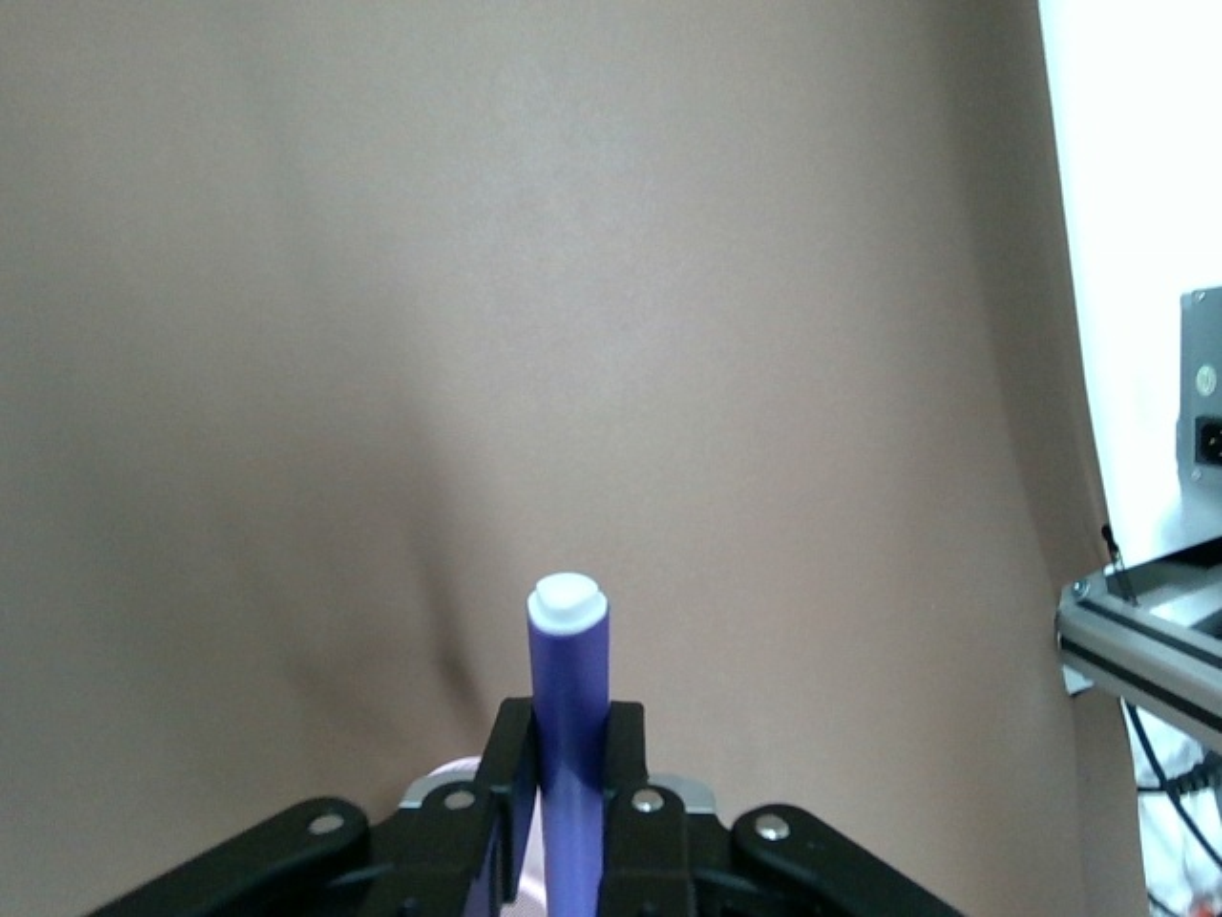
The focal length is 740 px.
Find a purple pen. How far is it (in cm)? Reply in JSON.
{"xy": [566, 606], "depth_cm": 13.2}
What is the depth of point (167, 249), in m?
0.34
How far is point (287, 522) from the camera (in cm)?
36.6
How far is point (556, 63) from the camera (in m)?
0.35
